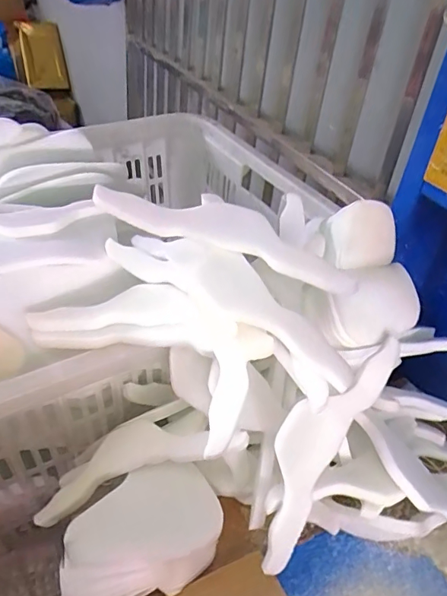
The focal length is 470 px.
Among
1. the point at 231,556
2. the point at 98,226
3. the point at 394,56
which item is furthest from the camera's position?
the point at 394,56

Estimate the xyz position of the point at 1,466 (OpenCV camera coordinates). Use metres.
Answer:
(-0.249, 0.189, 0.529)

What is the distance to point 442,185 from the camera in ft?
1.499

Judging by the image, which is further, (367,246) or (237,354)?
(367,246)

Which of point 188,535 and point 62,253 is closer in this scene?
point 188,535

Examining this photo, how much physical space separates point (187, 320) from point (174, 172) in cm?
59.0

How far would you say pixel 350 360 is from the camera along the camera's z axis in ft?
1.688

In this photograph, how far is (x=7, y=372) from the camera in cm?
45.6

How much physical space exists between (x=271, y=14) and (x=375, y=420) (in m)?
0.726

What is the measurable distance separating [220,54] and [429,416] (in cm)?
91.3

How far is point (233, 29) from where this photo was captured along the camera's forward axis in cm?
102.7

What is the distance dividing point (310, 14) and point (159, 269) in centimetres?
57.0

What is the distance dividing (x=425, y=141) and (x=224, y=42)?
0.753 meters

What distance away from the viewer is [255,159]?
903mm

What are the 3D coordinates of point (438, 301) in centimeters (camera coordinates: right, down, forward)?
(28.0, 0.4, 61.4)

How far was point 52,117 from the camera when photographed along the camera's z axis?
1.785m

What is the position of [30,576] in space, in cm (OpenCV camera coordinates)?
(-33.7, 48.6, 82.1)

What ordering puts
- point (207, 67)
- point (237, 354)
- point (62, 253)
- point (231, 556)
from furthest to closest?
point (207, 67), point (62, 253), point (231, 556), point (237, 354)

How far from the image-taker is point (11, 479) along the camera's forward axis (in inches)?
21.91

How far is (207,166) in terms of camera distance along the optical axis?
974 mm

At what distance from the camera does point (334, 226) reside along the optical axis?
47.1 cm

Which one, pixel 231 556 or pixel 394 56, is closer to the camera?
pixel 231 556

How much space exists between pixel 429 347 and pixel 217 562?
32.6 centimetres
